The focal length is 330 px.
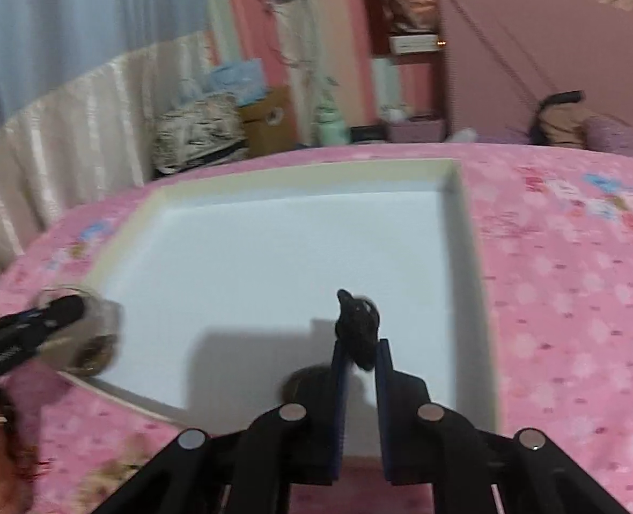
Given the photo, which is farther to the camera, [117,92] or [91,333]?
[117,92]

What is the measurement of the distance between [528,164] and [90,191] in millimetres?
810

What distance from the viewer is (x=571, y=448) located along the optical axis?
0.10 metres

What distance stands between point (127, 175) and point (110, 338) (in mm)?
565

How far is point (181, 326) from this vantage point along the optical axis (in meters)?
0.23

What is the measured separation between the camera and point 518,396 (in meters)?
0.14

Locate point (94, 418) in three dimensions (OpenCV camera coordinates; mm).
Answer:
(-170, 116, 184)

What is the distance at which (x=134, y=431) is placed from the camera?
172mm

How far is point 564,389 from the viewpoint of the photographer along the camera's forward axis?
0.13m

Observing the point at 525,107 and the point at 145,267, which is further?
the point at 525,107

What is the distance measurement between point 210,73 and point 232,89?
0.600ft

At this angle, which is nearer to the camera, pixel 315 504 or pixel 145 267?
pixel 315 504

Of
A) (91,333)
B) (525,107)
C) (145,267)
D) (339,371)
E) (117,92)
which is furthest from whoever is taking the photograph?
(525,107)

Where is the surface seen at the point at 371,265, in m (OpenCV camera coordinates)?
(0.039, 0.006, 0.234)

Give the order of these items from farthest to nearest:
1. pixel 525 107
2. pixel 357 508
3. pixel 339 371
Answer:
pixel 525 107 > pixel 357 508 > pixel 339 371

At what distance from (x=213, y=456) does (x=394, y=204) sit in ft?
0.82

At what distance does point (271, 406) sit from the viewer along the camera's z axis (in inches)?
6.68

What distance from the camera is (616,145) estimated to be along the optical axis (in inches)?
20.08

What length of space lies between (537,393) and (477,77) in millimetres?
955

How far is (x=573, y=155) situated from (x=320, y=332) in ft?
1.13

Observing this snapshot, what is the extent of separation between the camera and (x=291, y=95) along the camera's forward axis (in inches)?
41.55

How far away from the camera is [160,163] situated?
2.471 ft

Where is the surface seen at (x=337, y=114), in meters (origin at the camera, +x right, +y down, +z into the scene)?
(0.062, -0.482, 1.046)
